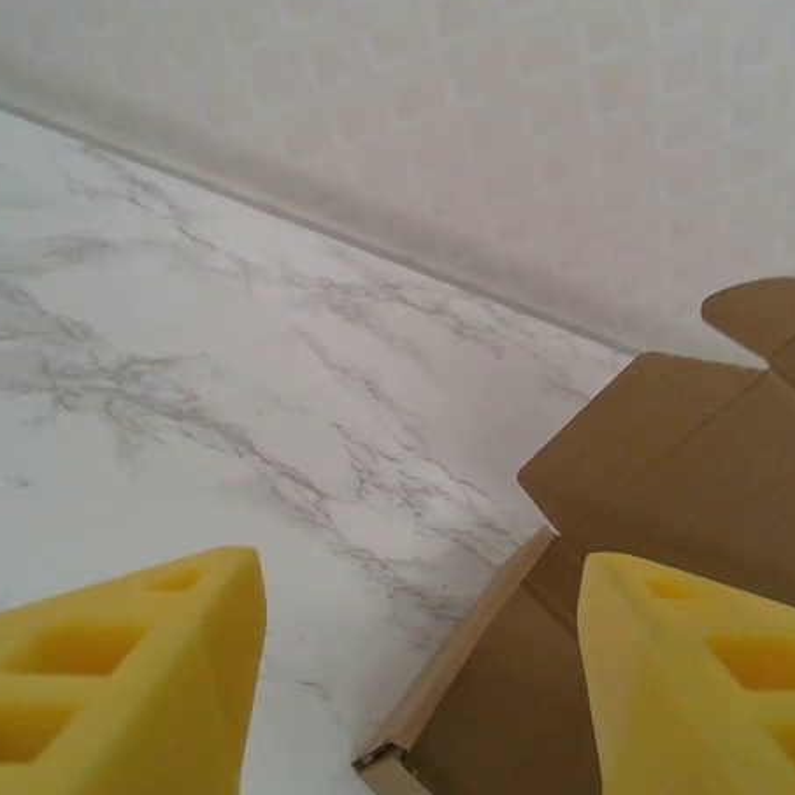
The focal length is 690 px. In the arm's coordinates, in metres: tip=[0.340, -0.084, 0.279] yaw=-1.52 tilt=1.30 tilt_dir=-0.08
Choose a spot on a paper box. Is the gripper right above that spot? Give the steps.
Paper box: pixel (737, 532)
Spot straight below the gripper: below the image
Offset right in the image ≈ 0.204 m
Offset up in the image ≈ 0.115 m
Image right, in the arm's axes = (cos(yaw), sin(yaw)) = (cos(-1.52), sin(-1.52)) = (0.051, -0.999)
Image up, in the arm's axes = (-sin(yaw), cos(yaw)) = (0.999, 0.051)
Move = offset right × image right + offset up × image up = 0.204 × (0.051, -0.999) + 0.115 × (0.999, 0.051) = (0.125, -0.198) m
Target = tip + move = (0.340, -0.084) + (0.125, -0.198) = (0.465, -0.282) m
Distance to move = √(0.125² + (-0.198)²) = 0.234 m
Lined up (within 0.02 m)? 0.234 ≥ 0.02, so no
